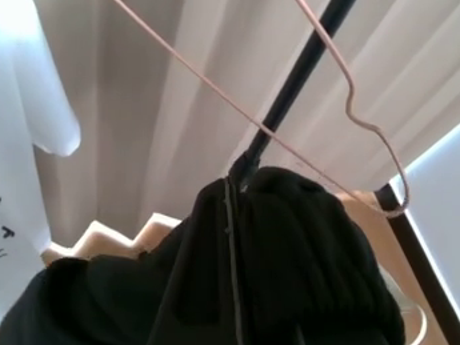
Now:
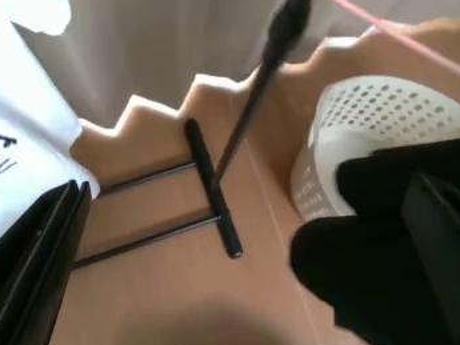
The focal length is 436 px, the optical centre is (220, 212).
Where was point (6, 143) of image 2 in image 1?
[6, 234]
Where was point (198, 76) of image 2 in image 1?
[154, 215]
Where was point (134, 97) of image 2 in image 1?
[94, 224]
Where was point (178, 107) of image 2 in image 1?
[132, 237]
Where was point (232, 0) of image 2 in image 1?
[194, 155]
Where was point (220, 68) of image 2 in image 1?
[173, 211]
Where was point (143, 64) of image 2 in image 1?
[110, 197]
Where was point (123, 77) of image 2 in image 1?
[90, 206]
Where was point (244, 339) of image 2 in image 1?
out of view
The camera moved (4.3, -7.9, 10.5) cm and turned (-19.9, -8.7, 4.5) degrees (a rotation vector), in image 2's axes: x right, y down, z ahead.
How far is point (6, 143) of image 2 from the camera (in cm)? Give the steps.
In image 1: (6, 234)
Lens distortion: small
Without the rotation = (6, 234) rotated by (19.9, 8.7, -4.5) degrees = (74, 96)
Shift in x = 74 - 6 = 68 px
Pixels from centre = 74 - 220 = -146 px
Depth = (focal length * move right - pixels from centre * move ahead) / shift = (436 * 4.3 - (-146) * 10.5) / 68 = (1874.8 - (-1533)) / 68 = 3407.8 / 68 = 50.1 cm
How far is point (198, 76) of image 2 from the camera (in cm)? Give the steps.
In image 1: (154, 215)
Lens distortion: small
Without the rotation = (154, 215) rotated by (19.9, 8.7, -4.5) degrees = (214, 61)
Shift in x = 214 - 198 = 16 px
Pixels from centre = 214 - 220 = -6 px
Depth = (focal length * move right - pixels from centre * move ahead) / shift = (436 * 4.3 - (-6) * 10.5) / 16 = (1874.8 - (-63)) / 16 = 1937.8 / 16 = 121.1 cm
